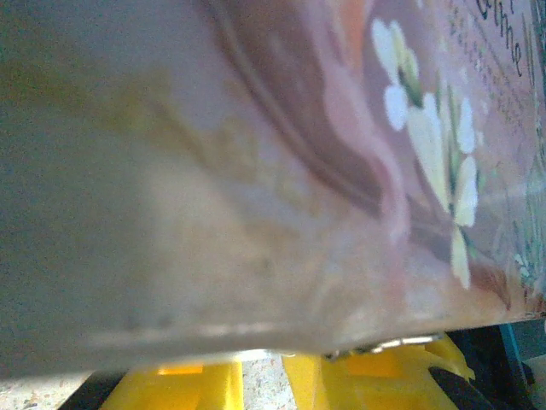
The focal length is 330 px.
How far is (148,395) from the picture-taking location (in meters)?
0.054

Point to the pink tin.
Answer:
(256,171)

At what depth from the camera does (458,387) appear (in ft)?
0.180

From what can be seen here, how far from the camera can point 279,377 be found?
0.798ft

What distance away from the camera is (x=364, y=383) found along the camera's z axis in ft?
0.186

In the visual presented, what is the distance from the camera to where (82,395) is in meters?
0.053

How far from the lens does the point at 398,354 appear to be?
2.57 inches

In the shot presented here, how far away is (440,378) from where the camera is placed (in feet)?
0.188

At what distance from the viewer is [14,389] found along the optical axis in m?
0.109
